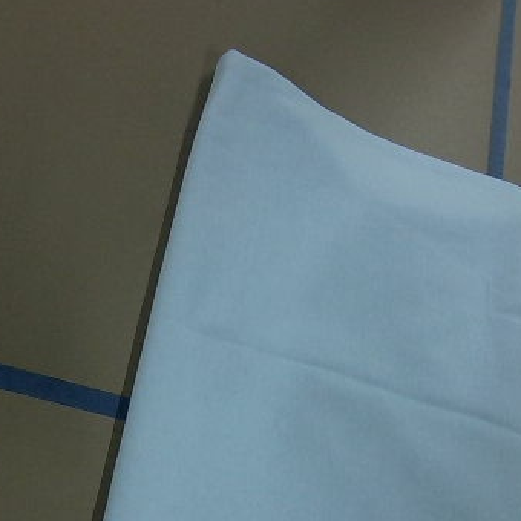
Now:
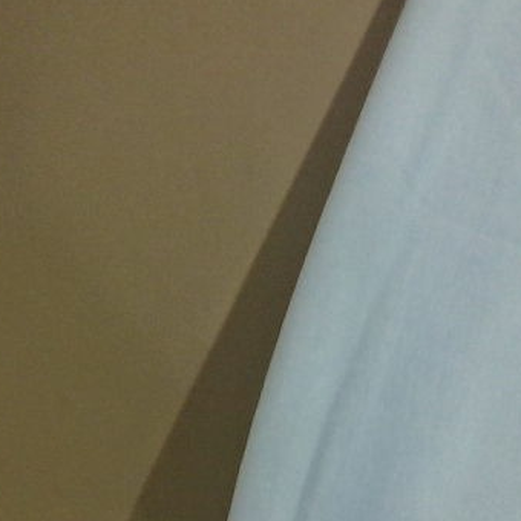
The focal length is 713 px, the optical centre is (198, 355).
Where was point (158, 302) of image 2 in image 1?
out of view
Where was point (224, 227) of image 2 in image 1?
out of view
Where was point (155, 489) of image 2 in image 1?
out of view
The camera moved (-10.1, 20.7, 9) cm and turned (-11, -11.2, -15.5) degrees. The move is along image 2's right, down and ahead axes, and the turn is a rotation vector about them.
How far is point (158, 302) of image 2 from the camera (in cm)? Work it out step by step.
In image 1: out of view, so can't triangulate
Depth: about 19.1 cm
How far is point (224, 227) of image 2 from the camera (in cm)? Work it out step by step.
In image 1: out of view, so can't triangulate
Depth: about 19.3 cm
